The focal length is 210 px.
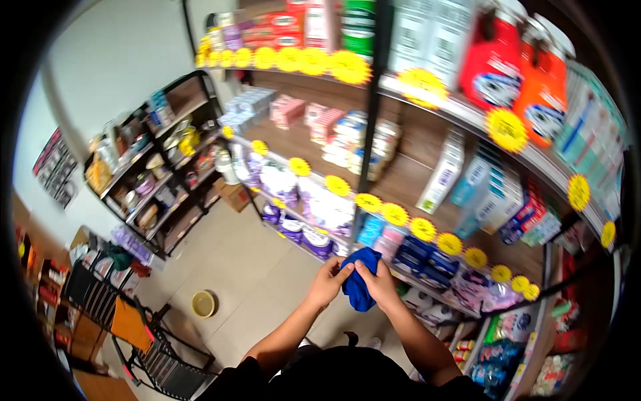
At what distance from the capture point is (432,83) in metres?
0.30

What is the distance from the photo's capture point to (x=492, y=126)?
10.44 inches

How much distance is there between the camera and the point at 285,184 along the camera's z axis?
110.7cm

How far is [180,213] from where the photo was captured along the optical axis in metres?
1.71

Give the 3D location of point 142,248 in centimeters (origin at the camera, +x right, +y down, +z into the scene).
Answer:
(-174.2, 48.9, 130.5)

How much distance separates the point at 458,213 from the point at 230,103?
48.42 inches

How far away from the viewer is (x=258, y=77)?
98.3 centimetres

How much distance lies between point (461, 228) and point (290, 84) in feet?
3.27

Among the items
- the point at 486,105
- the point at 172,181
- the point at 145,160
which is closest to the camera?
the point at 486,105

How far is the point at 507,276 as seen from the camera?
47.2 cm

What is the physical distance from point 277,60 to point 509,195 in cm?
78.3

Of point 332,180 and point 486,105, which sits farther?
point 332,180

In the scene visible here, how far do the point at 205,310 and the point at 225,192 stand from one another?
114.3 centimetres

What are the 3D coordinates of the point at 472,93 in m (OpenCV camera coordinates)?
(0.271, -0.191, 0.267)

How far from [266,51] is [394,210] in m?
0.64

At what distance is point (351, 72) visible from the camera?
0.38 metres

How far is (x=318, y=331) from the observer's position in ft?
4.27

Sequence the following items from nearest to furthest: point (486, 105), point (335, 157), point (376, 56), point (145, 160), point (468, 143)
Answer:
point (486, 105) < point (376, 56) < point (468, 143) < point (335, 157) < point (145, 160)

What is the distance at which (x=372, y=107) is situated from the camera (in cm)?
42.2

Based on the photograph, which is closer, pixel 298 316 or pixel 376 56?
pixel 376 56

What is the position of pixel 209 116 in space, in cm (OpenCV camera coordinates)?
(-104.6, -72.9, 152.5)

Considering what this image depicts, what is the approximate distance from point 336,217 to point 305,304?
580 millimetres

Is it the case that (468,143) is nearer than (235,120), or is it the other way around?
(468,143)
